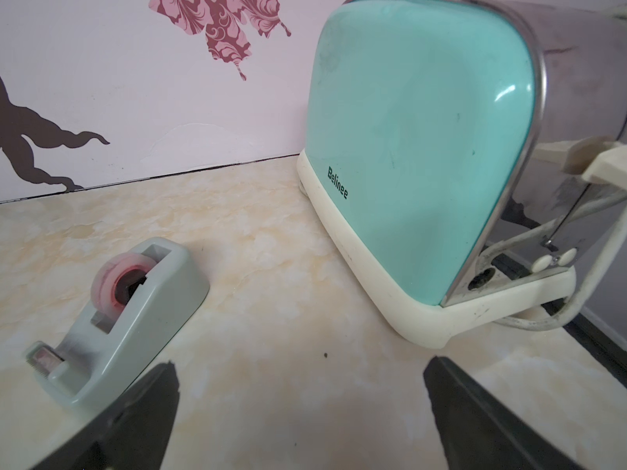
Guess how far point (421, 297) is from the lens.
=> roughly 186mm
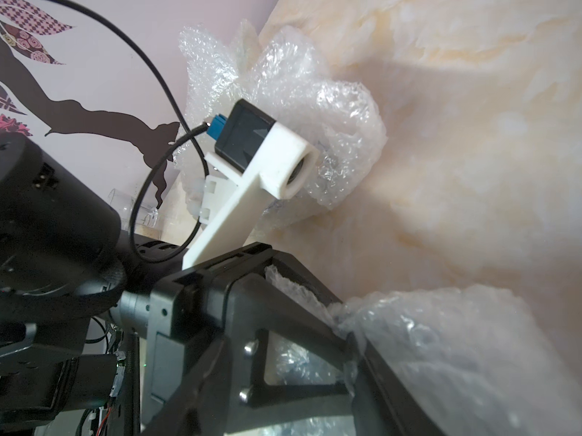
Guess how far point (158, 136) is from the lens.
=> roughly 537mm
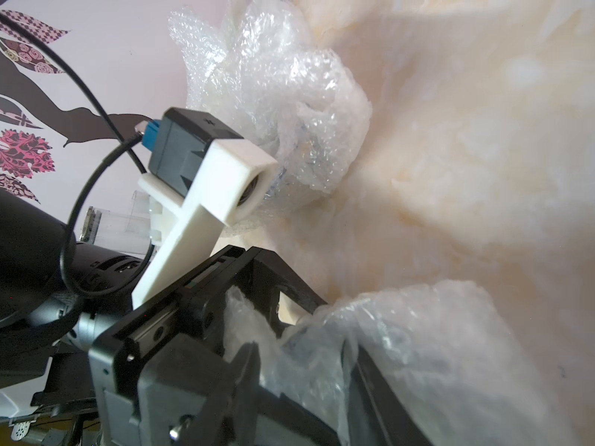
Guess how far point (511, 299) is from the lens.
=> roughly 105mm
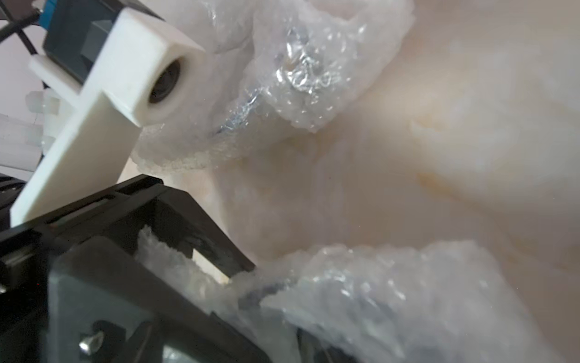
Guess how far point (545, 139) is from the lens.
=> roughly 119mm
